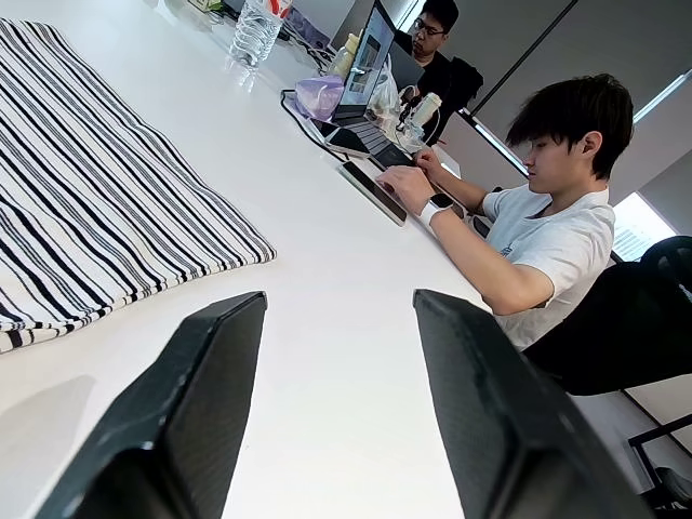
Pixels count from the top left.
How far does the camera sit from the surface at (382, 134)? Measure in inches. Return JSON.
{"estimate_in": 34.1}
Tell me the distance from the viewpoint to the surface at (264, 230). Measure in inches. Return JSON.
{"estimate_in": 11.9}
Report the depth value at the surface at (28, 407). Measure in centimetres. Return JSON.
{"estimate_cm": 13.3}
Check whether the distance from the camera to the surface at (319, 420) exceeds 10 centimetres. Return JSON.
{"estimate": true}
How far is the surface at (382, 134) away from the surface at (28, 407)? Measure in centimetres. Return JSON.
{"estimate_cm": 88.2}
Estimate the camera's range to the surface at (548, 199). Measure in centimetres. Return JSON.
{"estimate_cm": 80.0}
